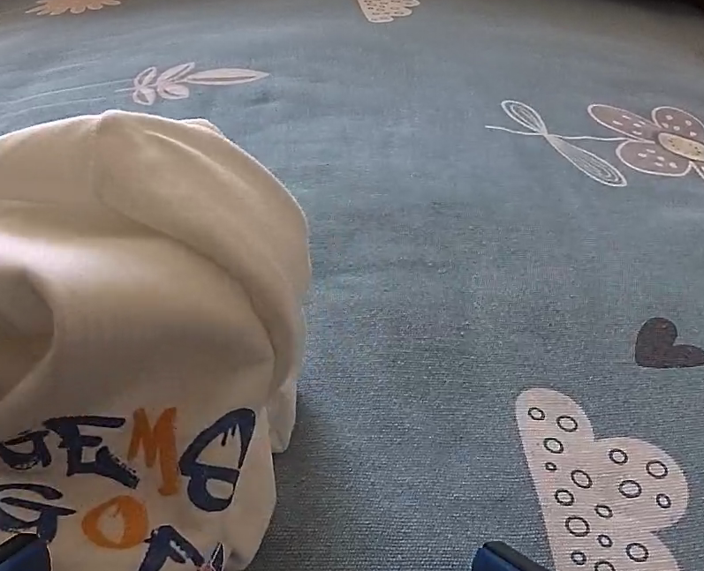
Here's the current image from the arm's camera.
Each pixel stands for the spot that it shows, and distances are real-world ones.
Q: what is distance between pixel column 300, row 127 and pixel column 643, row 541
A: 34.1 centimeters
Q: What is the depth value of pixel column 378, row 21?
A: 63.9 centimeters
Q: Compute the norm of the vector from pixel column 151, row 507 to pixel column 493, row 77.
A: 48.8 centimeters
